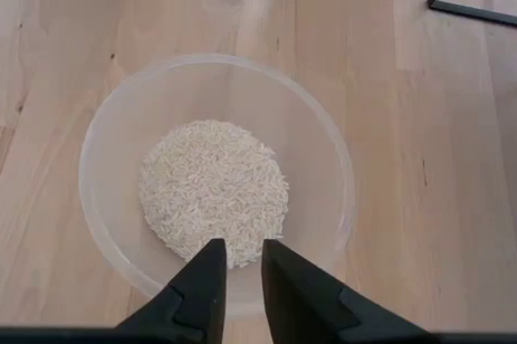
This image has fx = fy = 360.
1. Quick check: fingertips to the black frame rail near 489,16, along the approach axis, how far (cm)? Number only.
29.3
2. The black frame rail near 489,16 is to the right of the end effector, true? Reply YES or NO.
YES
